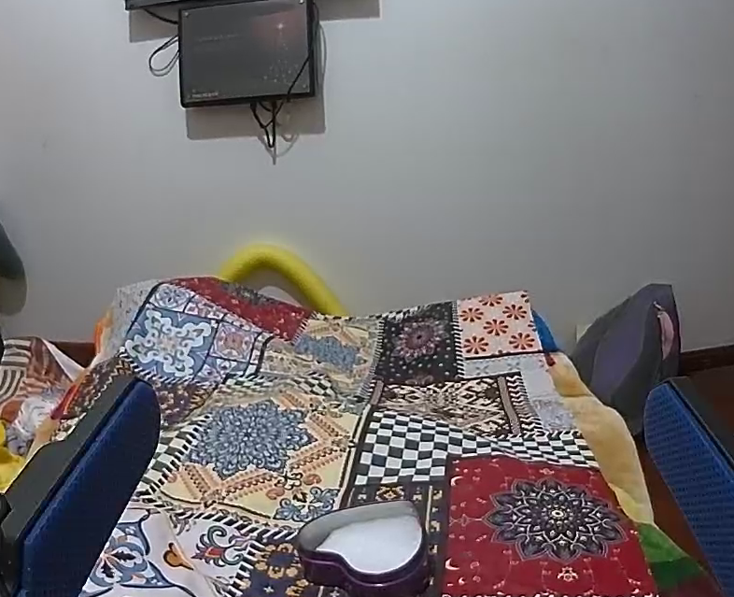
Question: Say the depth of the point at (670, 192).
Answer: roughly 160 cm

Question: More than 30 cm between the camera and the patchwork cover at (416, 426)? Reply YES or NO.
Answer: YES

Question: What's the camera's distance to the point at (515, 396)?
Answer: roughly 80 cm

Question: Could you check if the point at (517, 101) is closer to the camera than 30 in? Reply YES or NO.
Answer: NO

